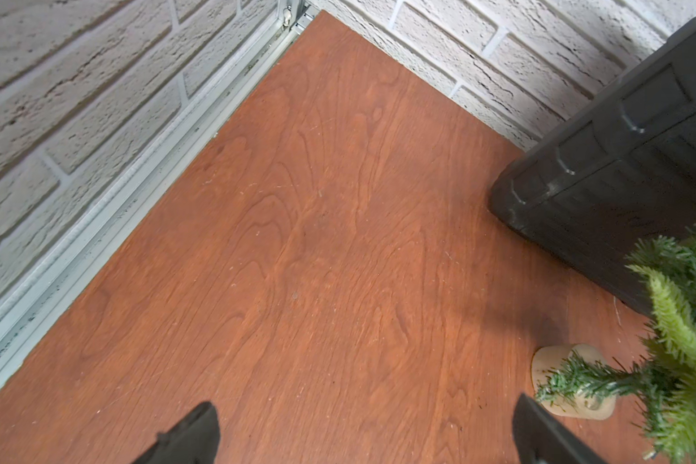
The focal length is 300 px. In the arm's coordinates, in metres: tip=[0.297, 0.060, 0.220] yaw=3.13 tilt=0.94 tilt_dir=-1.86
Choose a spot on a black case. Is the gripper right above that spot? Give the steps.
Black case: pixel (689, 133)
Where the gripper would land: (286, 391)
Offset right in the image ~ 0.290 m
Offset up in the image ~ 0.186 m
Image right, in the arm's axes = (cos(yaw), sin(yaw)) = (cos(3.13), sin(3.13)) = (-1.000, 0.012)
Image up, in the arm's axes = (-sin(yaw), cos(yaw)) = (-0.012, -1.000)
Move = offset right * image right + offset up * image up = 0.290 * (-1.000, 0.012) + 0.186 * (-0.012, -1.000) = (-0.292, -0.183) m
Goal = tip + move = (0.297, 0.060) + (-0.292, -0.183) = (0.005, -0.123) m
Distance to move = sqrt((-0.292)**2 + (-0.183)**2) = 0.345 m
Lined up (within 0.02 m)? 0.345 >= 0.02, so no
